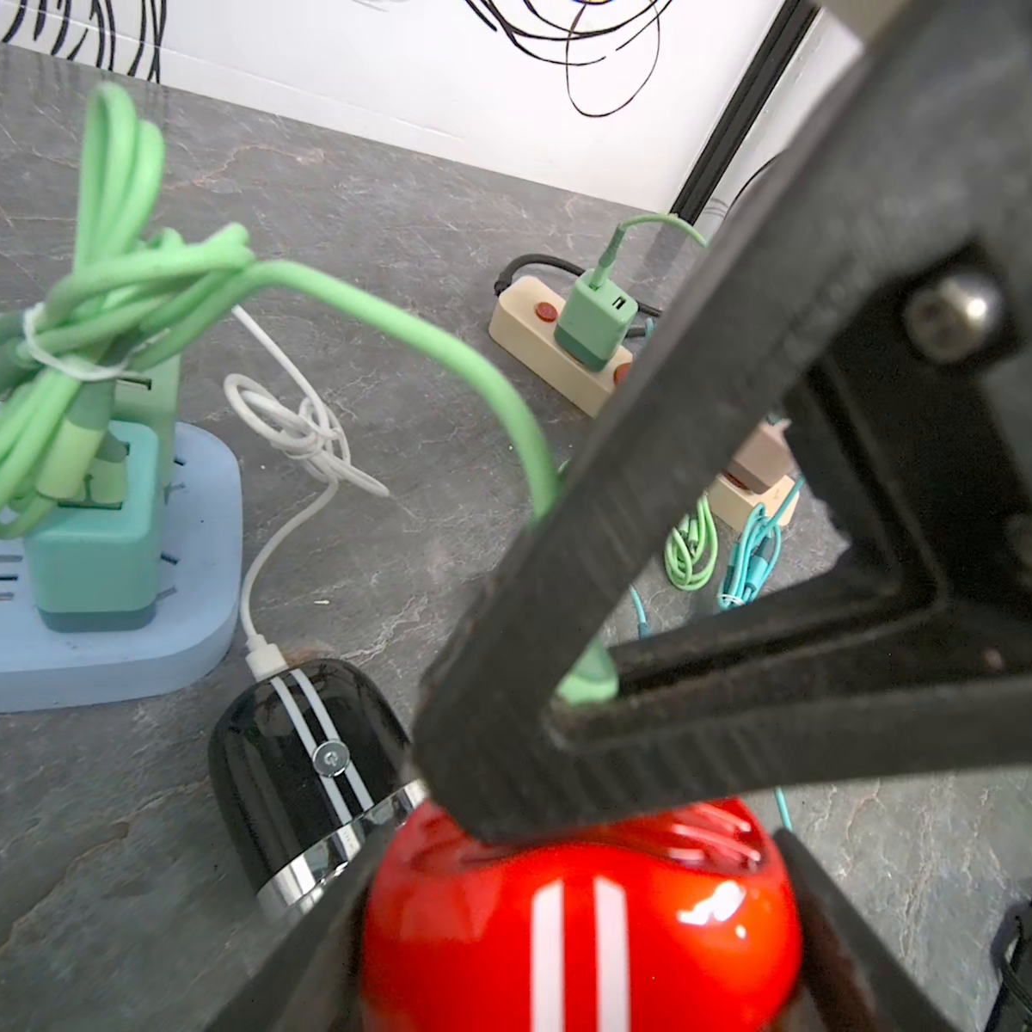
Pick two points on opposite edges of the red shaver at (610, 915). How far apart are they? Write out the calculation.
Actual size: about 4.9 cm
Endpoints: (370, 915), (796, 915)
Size in pixels = 796 - 370 = 426 px
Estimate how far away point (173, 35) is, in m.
0.429
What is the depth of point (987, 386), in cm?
4.7
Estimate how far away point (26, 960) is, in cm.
14.9
